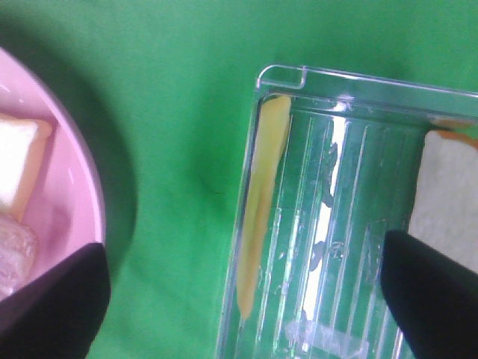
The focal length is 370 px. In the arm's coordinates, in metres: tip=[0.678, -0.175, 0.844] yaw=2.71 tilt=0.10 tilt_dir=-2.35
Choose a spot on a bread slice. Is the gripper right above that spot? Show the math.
Bread slice: pixel (24, 137)
Spot straight below the gripper: (229, 174)
Gap right in the picture: about -0.102 m
Gap up in the picture: about 0.025 m
Picture right, in the arm's axes = (cos(yaw), sin(yaw)) = (cos(2.71), sin(2.71)) = (-0.908, 0.418)
Picture up, in the arm's axes = (-sin(yaw), cos(yaw)) = (-0.418, -0.908)
Move = gap right * picture right + gap up * picture up = -0.102 * (-0.908, 0.418) + 0.025 * (-0.418, -0.908) = (0.082, -0.065) m
Target = tip + move = (0.678, -0.175) + (0.082, -0.065) = (0.760, -0.240) m
Length of the move = sqrt(0.082^2 + (-0.065)^2) = 0.105 m
Lined up (within 0.02 m)? 0.105 >= 0.02, so no
